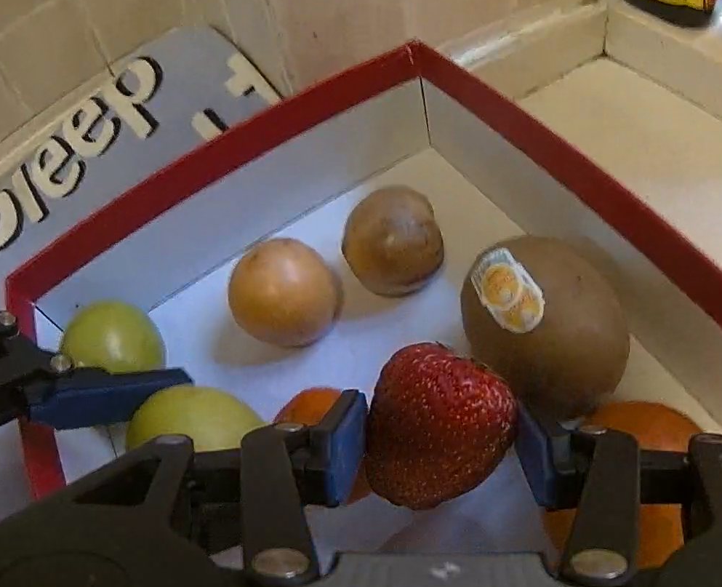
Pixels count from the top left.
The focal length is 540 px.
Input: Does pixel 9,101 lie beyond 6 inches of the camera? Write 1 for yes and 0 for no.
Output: 1
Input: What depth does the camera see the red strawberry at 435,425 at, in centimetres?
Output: 11.9 centimetres
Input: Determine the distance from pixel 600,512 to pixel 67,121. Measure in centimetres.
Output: 37.6 centimetres
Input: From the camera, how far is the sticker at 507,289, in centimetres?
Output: 16.4 centimetres
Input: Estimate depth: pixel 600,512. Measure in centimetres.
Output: 6.5 centimetres
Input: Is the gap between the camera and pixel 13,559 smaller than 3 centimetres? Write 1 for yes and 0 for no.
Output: 0
